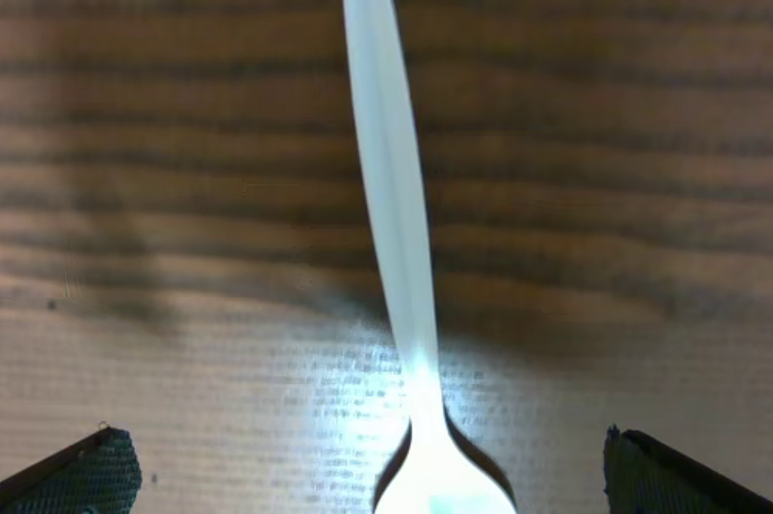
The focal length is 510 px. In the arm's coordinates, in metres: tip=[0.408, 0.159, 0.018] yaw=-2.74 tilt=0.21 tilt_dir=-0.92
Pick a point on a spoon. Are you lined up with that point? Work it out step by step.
Spoon: pixel (445, 513)
Going straight down, the gripper lands at: (367, 386)
Error right in the picture ≈ 0.020 m
Error up in the picture ≈ -0.035 m
Picture right, in the arm's axes = (cos(yaw), sin(yaw)) = (cos(-2.74), sin(-2.74)) = (-0.920, -0.391)
Picture up, in the arm's axes = (-sin(yaw), cos(yaw)) = (0.391, -0.920)
Move = error right × picture right + error up × picture up = 0.020 × (-0.920, -0.391) + (-0.035) × (0.391, -0.920) = (-0.032, 0.024) m
Target = tip + move = (0.408, 0.159) + (-0.032, 0.024) = (0.376, 0.183) m
Distance to move = √((-0.032)² + 0.024²) = 0.040 m
Lined up (within 0.02 m)? 0.040 ≥ 0.02, so no
